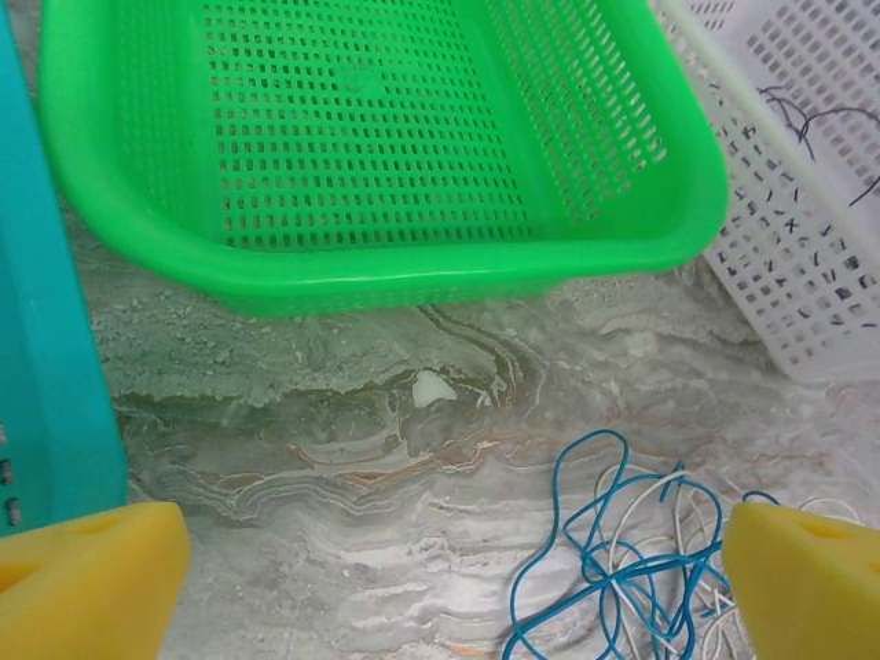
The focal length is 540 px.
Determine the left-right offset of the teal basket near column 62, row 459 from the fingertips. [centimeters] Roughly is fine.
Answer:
8 cm left
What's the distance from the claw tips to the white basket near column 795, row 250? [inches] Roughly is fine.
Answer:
11 in
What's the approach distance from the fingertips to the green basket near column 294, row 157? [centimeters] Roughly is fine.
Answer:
23 cm
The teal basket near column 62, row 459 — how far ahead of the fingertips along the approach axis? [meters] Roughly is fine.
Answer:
0.02 m
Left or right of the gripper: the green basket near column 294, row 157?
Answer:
Left
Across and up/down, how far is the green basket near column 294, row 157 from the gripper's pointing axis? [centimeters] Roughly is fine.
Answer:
9 cm left, then 3 cm up
